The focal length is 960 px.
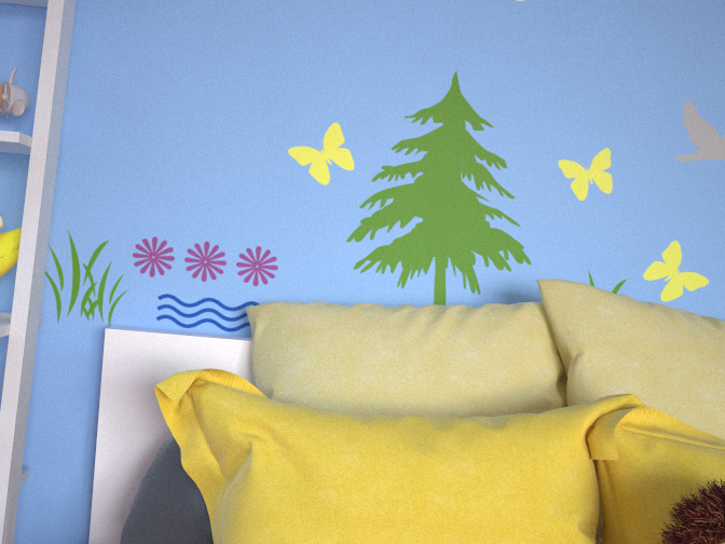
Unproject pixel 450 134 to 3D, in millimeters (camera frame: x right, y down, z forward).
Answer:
(164, -257, 1801)

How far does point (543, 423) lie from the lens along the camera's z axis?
1237 mm

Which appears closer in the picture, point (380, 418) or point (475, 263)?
point (380, 418)

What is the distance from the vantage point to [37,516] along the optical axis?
1775 millimetres

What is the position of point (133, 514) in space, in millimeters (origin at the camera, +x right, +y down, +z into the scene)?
(-356, 376, 1462)

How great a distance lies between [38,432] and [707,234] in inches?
51.9

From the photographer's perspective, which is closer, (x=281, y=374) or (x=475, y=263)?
(x=281, y=374)

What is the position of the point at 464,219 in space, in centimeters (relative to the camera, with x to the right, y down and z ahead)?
(19, -10, 181)

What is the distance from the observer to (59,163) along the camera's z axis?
5.77 ft

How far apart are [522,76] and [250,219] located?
1.89 ft

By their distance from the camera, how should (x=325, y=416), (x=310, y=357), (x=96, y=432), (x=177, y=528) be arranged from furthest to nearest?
(x=96, y=432), (x=310, y=357), (x=177, y=528), (x=325, y=416)

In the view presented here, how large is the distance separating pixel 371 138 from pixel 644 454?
82 centimetres

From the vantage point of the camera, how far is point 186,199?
178 centimetres

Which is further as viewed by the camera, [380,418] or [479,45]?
[479,45]

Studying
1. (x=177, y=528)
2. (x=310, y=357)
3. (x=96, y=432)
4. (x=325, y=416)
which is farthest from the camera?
(x=96, y=432)

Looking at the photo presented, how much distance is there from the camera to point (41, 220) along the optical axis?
1.56 meters

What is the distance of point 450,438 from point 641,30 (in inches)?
38.9

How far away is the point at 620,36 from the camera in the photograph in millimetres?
1816

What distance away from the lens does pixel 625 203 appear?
1825 mm

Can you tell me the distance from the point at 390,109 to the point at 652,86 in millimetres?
496

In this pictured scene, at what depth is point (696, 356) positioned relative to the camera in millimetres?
1508

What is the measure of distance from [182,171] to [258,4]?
1.10 ft

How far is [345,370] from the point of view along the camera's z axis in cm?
150
